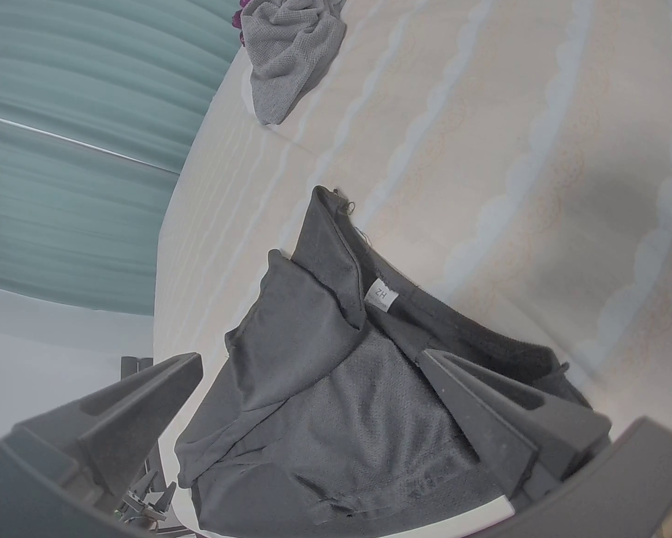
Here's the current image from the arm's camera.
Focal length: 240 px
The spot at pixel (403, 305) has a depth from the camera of 0.140 m.
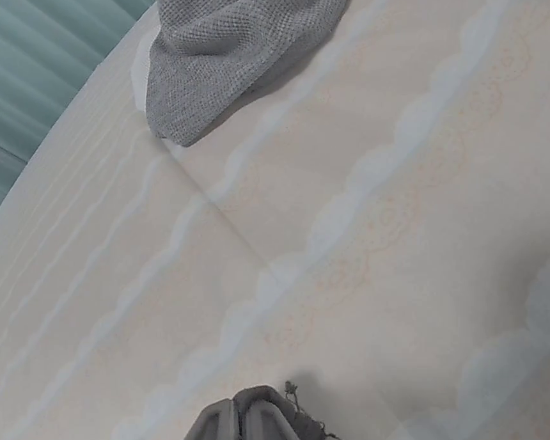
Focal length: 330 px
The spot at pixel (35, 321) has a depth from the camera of 0.264 m.
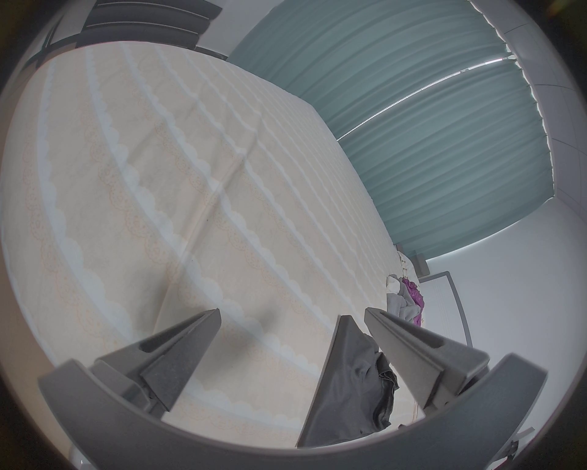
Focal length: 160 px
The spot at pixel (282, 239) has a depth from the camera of 0.226 m.
